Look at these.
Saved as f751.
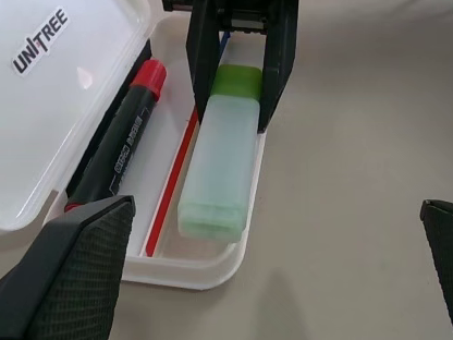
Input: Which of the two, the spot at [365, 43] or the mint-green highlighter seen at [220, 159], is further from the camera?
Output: Seen from the camera, of the spot at [365, 43] and the mint-green highlighter seen at [220, 159] the further one is the spot at [365, 43].
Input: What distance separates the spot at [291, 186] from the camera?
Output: The spot at [291, 186] lies at roughly 0.22 metres from the camera.
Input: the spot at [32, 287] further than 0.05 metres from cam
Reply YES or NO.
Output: YES
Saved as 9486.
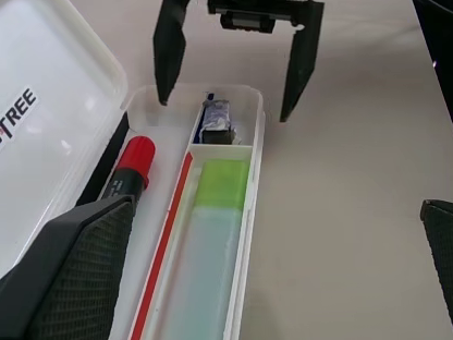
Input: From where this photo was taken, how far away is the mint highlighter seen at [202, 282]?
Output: The range from the camera to the mint highlighter seen at [202, 282] is 0.20 metres.
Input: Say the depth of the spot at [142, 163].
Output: Along the camera's viewing axis, the spot at [142, 163] is 0.25 metres out.
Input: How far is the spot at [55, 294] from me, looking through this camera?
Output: From the lens, the spot at [55, 294] is about 0.06 metres away.
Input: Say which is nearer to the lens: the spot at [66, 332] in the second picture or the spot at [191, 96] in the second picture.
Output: Comparing how far the spot at [66, 332] in the second picture and the spot at [191, 96] in the second picture are from the camera, the nearer is the spot at [66, 332] in the second picture.
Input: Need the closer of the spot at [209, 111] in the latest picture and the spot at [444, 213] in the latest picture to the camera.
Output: Between the spot at [444, 213] in the latest picture and the spot at [209, 111] in the latest picture, the nearer to the camera turns out to be the spot at [444, 213] in the latest picture.
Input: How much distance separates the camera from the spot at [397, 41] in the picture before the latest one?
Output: The distance from the camera to the spot at [397, 41] in the picture before the latest one is 0.29 metres.
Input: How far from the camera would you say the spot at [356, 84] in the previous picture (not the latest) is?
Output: The camera is separated from the spot at [356, 84] in the previous picture (not the latest) by 0.26 metres.
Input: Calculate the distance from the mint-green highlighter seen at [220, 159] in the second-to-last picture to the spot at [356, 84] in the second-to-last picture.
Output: The spot at [356, 84] in the second-to-last picture lies at a distance from the mint-green highlighter seen at [220, 159] in the second-to-last picture of about 0.12 metres.
